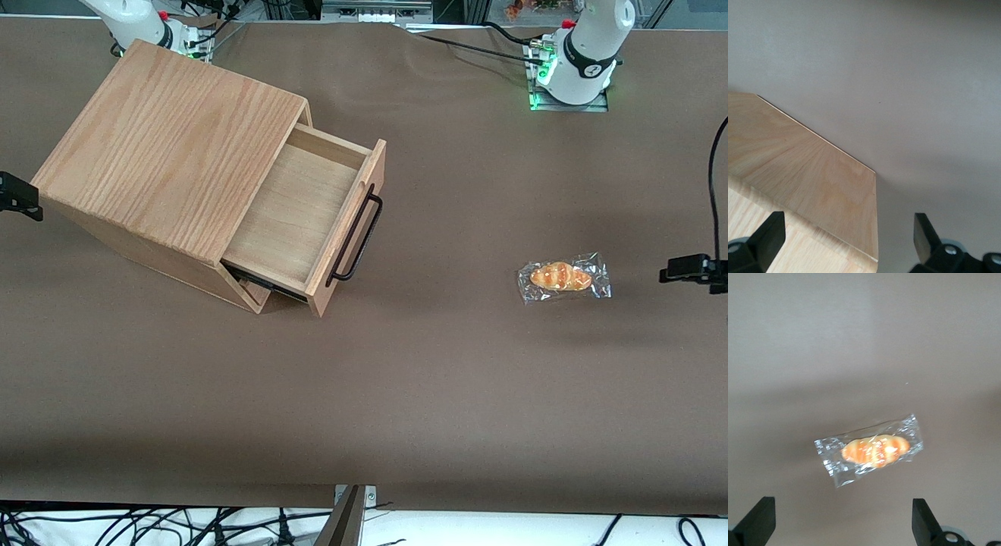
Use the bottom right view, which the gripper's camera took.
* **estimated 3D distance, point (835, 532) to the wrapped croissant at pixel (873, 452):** 21 cm
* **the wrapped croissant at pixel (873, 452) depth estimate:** 45 cm
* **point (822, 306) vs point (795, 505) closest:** Point (822, 306)
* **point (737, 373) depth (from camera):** 41 cm
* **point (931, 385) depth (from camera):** 48 cm
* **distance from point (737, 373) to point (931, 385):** 37 cm
